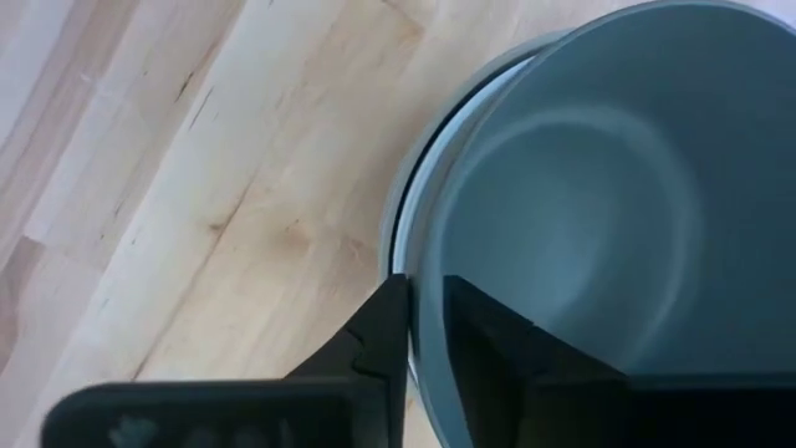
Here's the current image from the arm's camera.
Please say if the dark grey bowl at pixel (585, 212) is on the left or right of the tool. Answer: right
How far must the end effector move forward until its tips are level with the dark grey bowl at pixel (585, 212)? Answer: 6.0 centimetres
